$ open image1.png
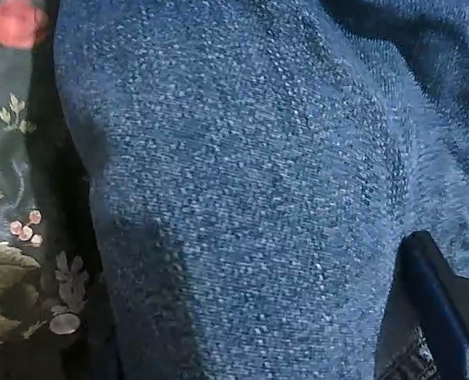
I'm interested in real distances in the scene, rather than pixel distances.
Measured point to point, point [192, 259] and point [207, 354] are 1.8 centimeters apart.
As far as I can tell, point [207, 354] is 7.2 centimeters from the camera.
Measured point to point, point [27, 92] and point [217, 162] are 11.5 centimeters apart.
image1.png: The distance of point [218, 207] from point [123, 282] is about 2.4 centimeters.
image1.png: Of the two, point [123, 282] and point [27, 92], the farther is point [27, 92].
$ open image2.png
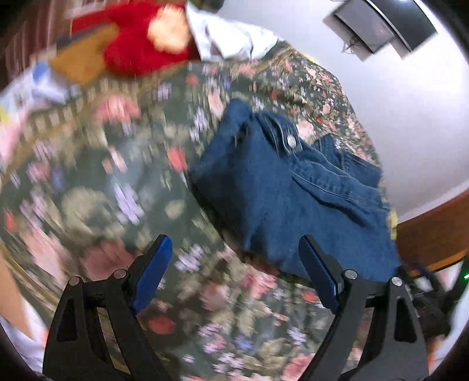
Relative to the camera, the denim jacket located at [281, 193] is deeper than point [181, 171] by 6.0 centimeters.
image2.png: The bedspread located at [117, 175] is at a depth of 11.5 centimeters.
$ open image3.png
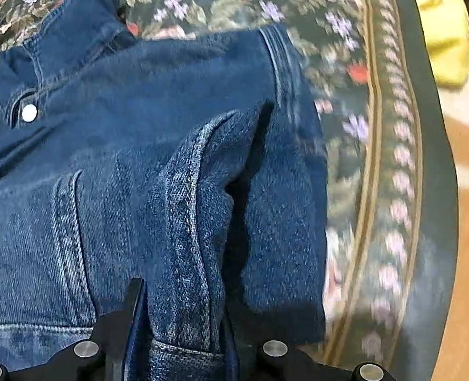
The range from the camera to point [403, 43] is 23.7 centimeters.
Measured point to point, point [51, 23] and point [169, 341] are 31.4 centimeters apart.
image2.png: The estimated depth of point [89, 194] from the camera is 10.0 centimeters.
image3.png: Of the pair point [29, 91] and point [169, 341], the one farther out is point [29, 91].
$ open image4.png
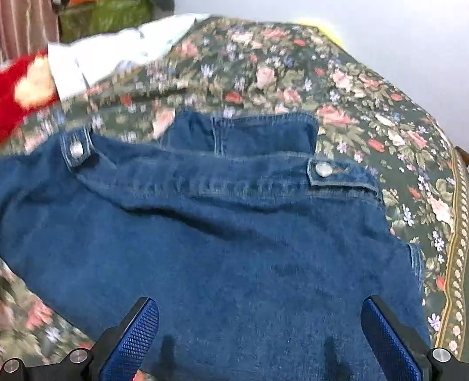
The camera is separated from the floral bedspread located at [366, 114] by 42.8 centimeters.
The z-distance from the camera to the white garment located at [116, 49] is 53.9 centimeters.
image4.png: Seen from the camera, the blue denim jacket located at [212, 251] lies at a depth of 23.7 centimeters.
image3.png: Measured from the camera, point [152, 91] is 21.6 centimeters away.
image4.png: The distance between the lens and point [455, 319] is 18.8 centimeters.
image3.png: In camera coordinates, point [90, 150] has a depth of 21.2 centimeters.
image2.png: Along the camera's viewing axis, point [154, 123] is 14.4 centimeters out.
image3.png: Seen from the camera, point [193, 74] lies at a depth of 20.9 centimeters.
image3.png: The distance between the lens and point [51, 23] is 25.5 centimeters.
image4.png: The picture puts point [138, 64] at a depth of 54.9 centimeters.
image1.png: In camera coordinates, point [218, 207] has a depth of 7.6 centimeters.
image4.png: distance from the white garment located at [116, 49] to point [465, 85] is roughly 148.0 centimeters
